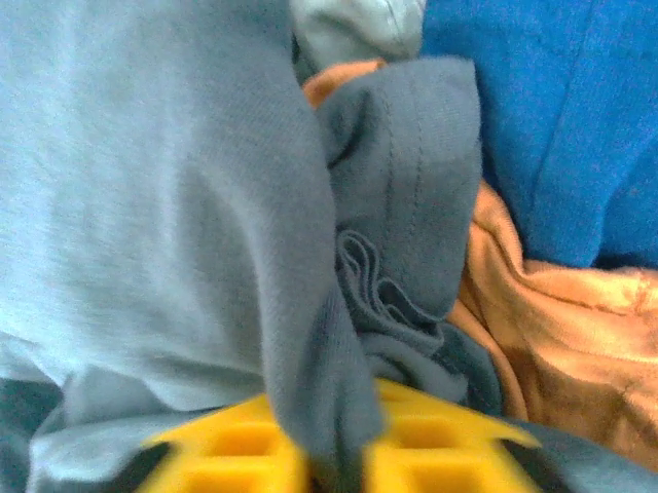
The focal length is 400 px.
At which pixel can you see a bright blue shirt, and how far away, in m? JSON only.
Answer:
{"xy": [555, 123], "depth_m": 0.079}

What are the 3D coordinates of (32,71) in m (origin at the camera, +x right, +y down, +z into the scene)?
(-0.058, -0.034, 0.077)

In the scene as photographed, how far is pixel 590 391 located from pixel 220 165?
0.286ft

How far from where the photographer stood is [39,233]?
0.263 ft

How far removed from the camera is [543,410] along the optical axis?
0.093 m

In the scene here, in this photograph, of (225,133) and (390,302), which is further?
(390,302)

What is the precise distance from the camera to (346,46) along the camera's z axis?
11.4 cm

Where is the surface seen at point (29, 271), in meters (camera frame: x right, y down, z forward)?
(-0.062, 0.005, 0.082)

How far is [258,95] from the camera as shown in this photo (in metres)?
0.063

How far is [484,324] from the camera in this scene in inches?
3.97

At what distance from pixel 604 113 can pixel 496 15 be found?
0.029 m

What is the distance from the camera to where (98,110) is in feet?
0.239

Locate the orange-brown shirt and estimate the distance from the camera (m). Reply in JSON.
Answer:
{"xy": [561, 339], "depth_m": 0.085}

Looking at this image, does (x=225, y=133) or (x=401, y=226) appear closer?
(x=225, y=133)

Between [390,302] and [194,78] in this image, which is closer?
[194,78]

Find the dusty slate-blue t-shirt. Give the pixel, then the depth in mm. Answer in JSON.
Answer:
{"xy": [207, 205], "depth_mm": 66}

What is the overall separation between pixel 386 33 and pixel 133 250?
8.6 centimetres

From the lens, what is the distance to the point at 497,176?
89 mm

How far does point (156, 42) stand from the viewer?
6.5 centimetres

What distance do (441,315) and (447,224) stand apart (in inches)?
0.86
